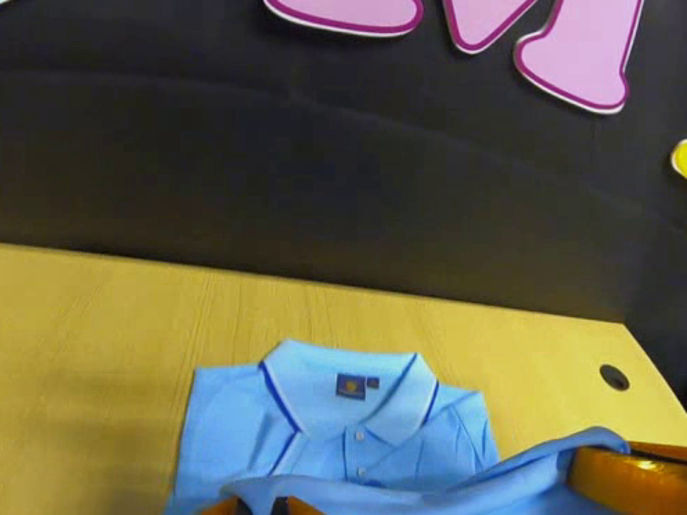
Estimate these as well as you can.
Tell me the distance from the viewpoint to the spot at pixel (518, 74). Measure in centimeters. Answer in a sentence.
The spot at pixel (518, 74) has a depth from the camera of 32.8 centimeters.
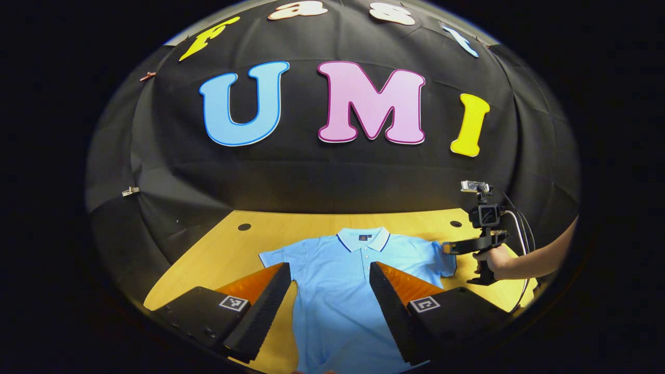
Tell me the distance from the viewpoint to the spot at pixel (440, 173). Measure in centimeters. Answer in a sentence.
The spot at pixel (440, 173) has a depth from the camera of 52.4 centimeters.
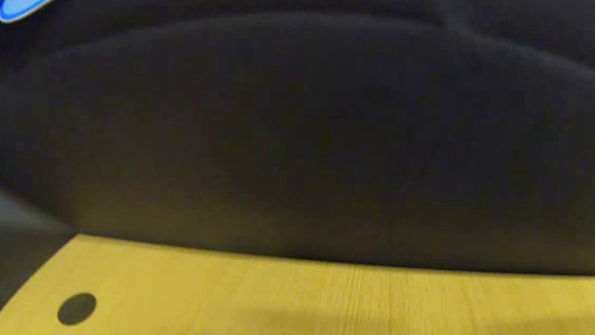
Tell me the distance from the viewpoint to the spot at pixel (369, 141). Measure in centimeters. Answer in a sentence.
The spot at pixel (369, 141) has a depth from the camera of 21.8 centimeters.
